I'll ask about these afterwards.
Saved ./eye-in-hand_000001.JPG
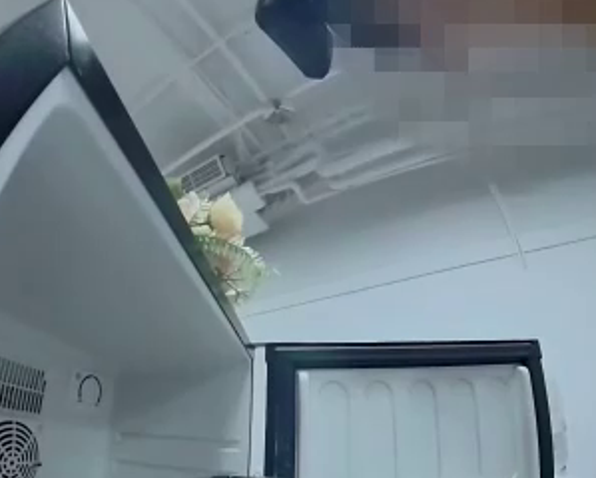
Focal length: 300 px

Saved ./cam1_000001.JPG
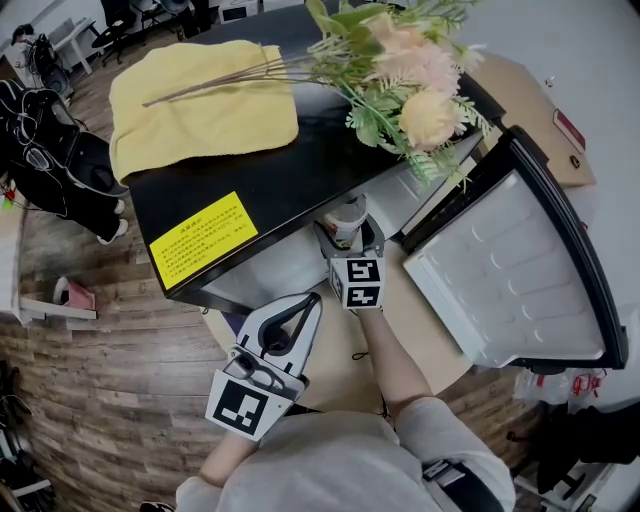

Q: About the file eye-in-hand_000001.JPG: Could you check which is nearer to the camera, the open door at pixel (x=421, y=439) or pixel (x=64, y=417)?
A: Pixel (x=64, y=417)
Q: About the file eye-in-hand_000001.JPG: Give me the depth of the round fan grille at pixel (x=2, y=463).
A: Roughly 137 mm
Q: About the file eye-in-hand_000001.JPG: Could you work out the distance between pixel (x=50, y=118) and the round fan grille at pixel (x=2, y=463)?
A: Roughly 304 mm
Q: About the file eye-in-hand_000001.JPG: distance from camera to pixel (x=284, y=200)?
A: Roughly 2874 mm
